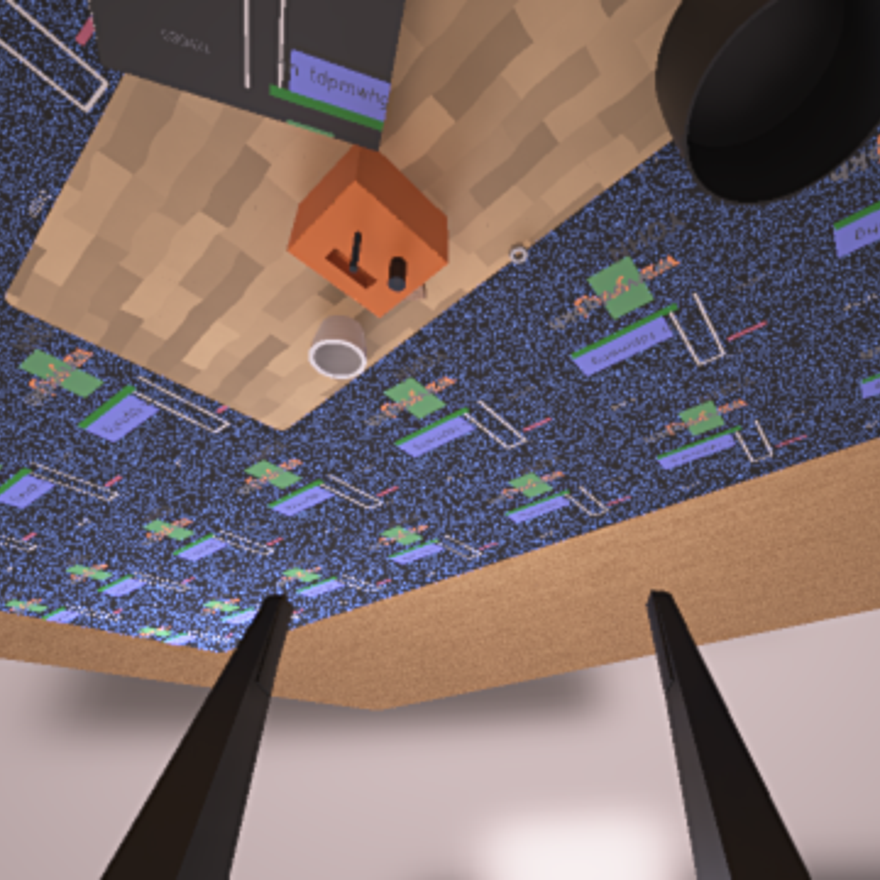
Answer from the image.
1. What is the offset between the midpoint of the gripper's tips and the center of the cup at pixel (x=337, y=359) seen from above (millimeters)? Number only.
238
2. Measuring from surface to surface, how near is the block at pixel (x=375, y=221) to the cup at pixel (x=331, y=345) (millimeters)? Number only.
53
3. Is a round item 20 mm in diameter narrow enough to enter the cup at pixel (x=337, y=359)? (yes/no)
Yes
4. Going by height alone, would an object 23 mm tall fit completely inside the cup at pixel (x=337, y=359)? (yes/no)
Yes
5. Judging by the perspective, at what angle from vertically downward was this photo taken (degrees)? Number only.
54
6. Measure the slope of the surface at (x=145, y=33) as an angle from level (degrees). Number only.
0
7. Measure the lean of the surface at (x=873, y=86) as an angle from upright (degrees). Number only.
0
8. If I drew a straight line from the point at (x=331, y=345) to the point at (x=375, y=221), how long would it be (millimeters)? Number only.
174
